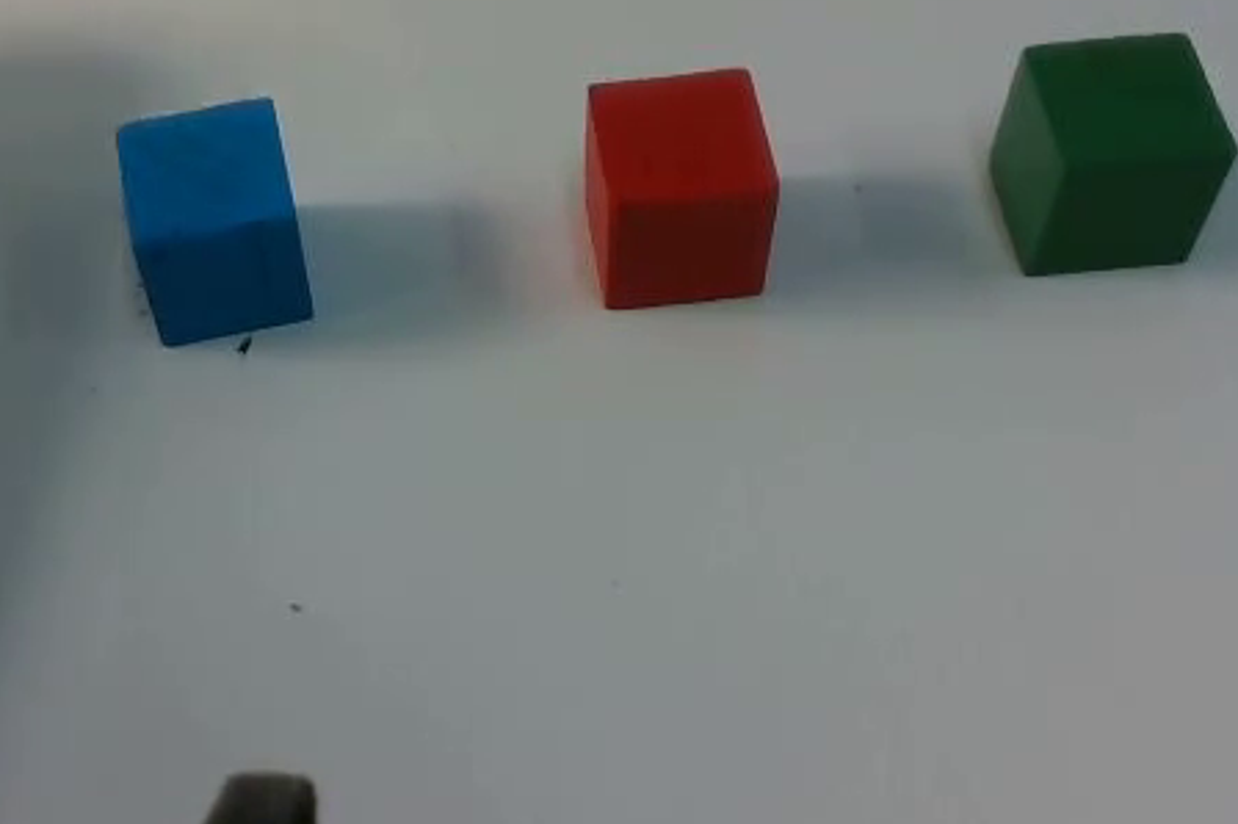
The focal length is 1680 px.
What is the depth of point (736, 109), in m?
0.488
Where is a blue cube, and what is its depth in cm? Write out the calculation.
Position in the image: (203, 175)
Edges: (191, 110), (234, 333)
Size in the image = √((234 − 191)² + (333 − 110)²) = 227 px
True size ≈ 6.8 cm
Depth = focal length × true size / size in the image = 1680 × 6.8 / 227 = 50.3 cm
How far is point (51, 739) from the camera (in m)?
0.448
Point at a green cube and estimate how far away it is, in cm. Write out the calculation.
Position in the image: (1112, 150)
Edges: (994, 163), (1234, 143)
Size in the image = √((1234 − 994)² + (163 − 143)²) = 241 px
True size ≈ 6.9 cm
Depth = focal length × true size / size in the image = 1680 × 6.9 / 241 = 48.1 cm
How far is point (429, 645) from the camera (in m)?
0.455
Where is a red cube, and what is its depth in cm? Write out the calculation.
Position in the image: (681, 170)
Edges: (670, 79), (693, 299)
Size in the image = √((693 − 670)² + (299 − 79)²) = 221 px
True size ≈ 6.5 cm
Depth = focal length × true size / size in the image = 1680 × 6.5 / 221 = 49.4 cm
